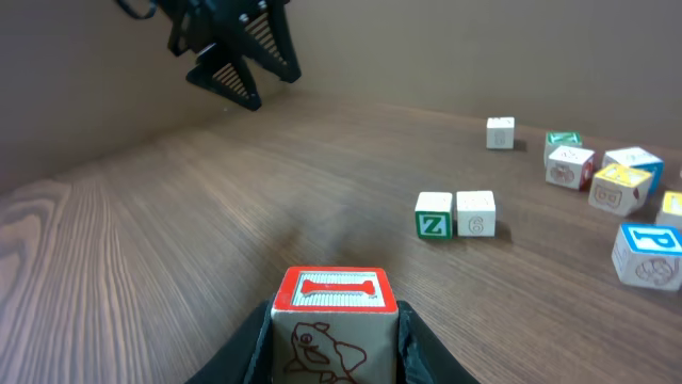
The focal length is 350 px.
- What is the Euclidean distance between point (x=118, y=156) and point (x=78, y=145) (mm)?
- Approx. 83 mm.
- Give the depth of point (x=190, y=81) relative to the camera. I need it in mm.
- Approx. 355 mm.
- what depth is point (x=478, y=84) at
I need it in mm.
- Approx. 507 mm.
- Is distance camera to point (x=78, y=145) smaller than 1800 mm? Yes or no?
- Yes.
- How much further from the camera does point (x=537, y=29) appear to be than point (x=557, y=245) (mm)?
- Approx. 138 mm.
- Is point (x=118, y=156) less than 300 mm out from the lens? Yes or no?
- No.
